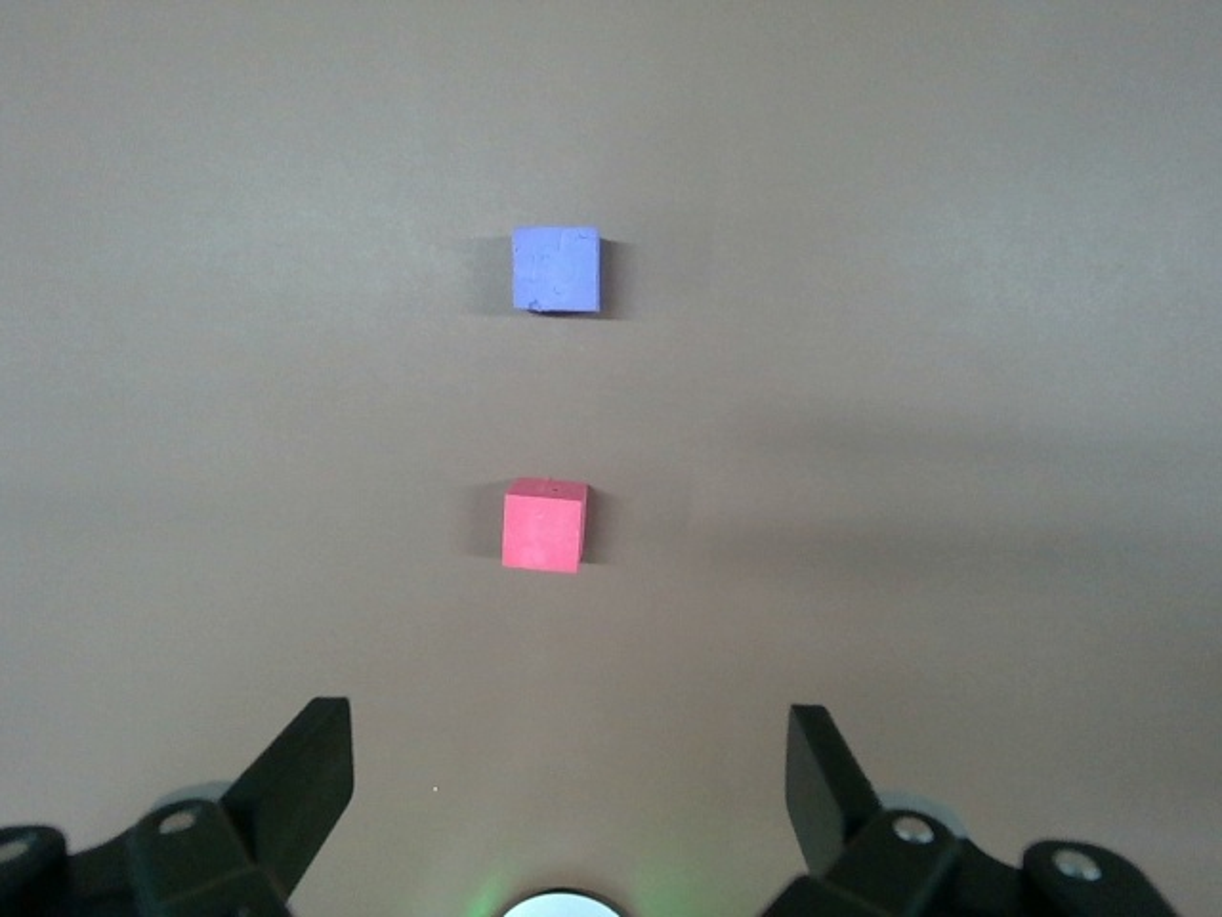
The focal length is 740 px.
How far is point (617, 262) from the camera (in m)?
0.594
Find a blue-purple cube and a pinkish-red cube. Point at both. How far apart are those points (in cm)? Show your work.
Blue-purple cube: at (554, 256), depth ≈ 53.7 cm
Pinkish-red cube: at (545, 511), depth ≈ 57.4 cm
Difference across the image ≈ 18.7 cm
Depth difference = 57.4 - 53.7 = 3.7 cm
Total distance = √(difference across the image² + depth difference²) = √(18.7² + 3.7²) = 19.1 cm
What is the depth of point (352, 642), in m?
0.665
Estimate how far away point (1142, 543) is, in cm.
62.6
